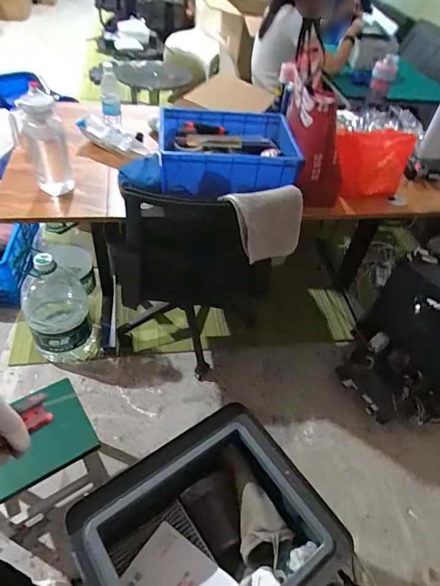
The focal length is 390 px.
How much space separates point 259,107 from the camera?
1.52m

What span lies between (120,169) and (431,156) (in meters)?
1.12

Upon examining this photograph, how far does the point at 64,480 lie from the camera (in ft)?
4.06

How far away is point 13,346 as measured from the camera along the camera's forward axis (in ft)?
5.45

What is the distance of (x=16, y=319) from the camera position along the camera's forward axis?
163.9 centimetres

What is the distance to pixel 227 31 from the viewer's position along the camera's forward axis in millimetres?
2277

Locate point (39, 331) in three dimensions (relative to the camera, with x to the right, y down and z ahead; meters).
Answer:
(-0.623, 0.133, 1.359)

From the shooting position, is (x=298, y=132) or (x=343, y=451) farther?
(x=343, y=451)

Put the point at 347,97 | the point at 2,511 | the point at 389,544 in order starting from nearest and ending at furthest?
the point at 2,511, the point at 389,544, the point at 347,97

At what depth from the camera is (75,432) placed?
1.07 meters

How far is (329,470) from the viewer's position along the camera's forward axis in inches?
53.25

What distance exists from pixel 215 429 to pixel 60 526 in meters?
0.70

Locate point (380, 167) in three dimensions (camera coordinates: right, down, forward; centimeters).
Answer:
(46.7, -36.5, 114.8)

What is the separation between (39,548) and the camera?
1.12 m

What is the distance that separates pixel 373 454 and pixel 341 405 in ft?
0.65

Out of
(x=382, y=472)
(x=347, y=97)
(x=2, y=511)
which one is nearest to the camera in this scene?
(x=2, y=511)

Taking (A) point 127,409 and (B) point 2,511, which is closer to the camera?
(B) point 2,511

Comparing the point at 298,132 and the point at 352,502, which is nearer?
the point at 298,132

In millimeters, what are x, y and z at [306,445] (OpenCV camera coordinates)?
(309, 544, 1408)

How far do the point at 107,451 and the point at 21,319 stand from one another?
2.270 ft

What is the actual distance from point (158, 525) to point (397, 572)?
80.6 cm

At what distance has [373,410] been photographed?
145.3cm

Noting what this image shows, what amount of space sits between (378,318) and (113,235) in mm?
991
